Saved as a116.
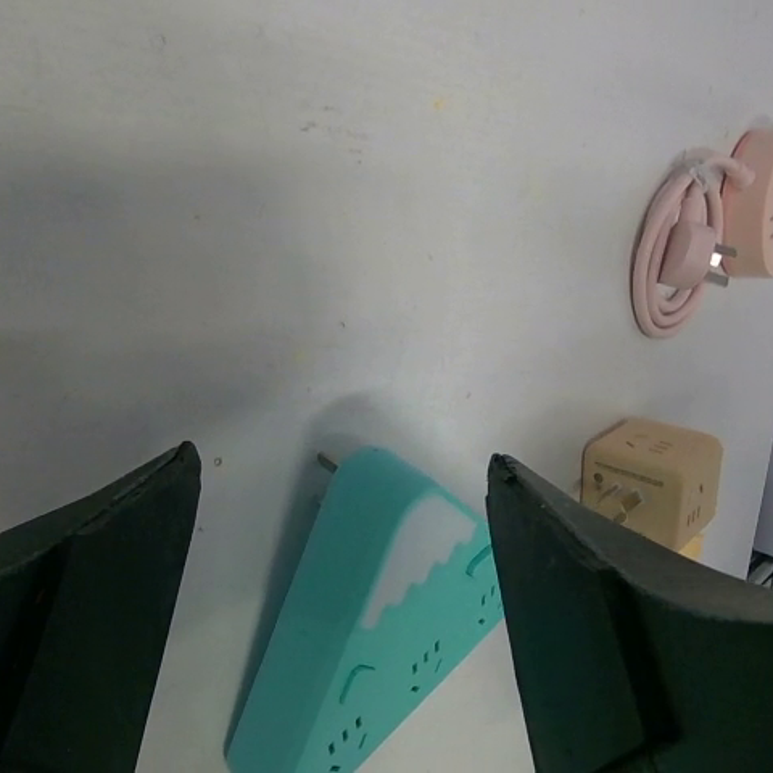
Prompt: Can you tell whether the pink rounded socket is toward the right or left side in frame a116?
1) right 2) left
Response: 1

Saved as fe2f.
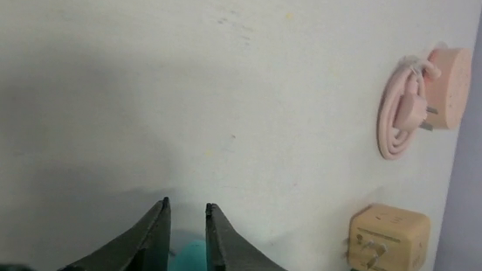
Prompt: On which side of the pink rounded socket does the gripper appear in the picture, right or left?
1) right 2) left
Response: 2

